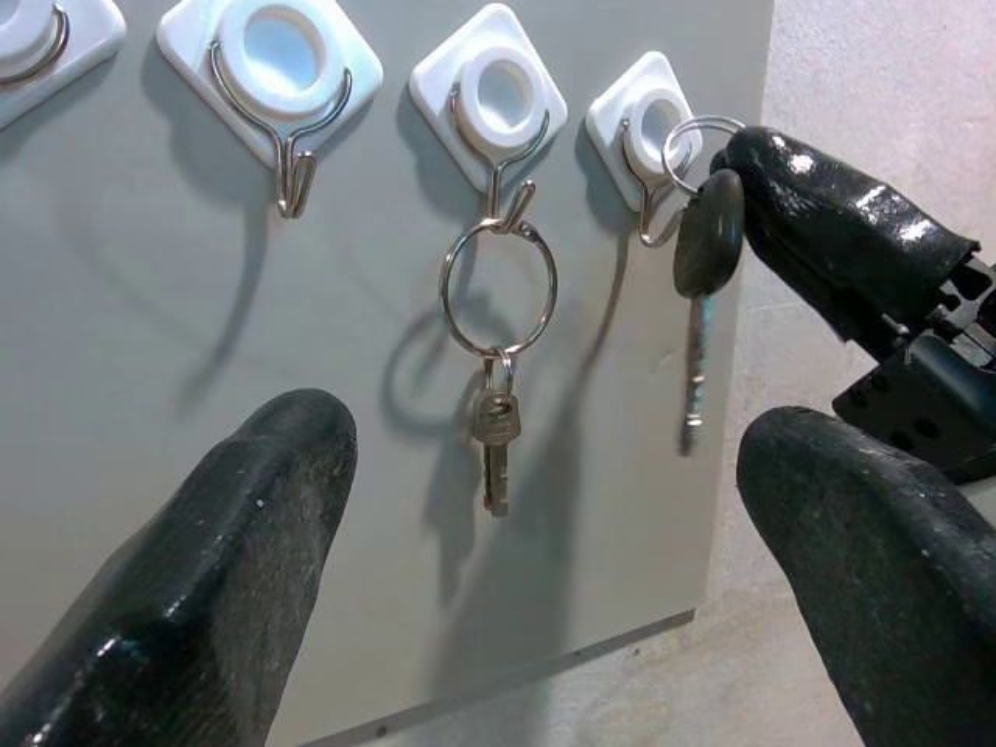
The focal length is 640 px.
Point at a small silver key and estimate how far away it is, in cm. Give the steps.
Location: (495, 408)
Opposite edges: (497, 389), (497, 515)
Size in pixels = 515 − 389 = 126 px
Real size ≈ 4.2 cm
Depth = focal length × real size / size in pixels = 640 × 4.2 / 126 = 21.3 cm
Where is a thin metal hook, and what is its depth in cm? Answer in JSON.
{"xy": [296, 167], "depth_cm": 16.7}
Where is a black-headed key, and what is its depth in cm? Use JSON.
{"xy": [710, 234], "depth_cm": 17.4}
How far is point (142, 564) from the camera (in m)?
0.059
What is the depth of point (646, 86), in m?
0.218
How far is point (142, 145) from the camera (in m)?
0.151
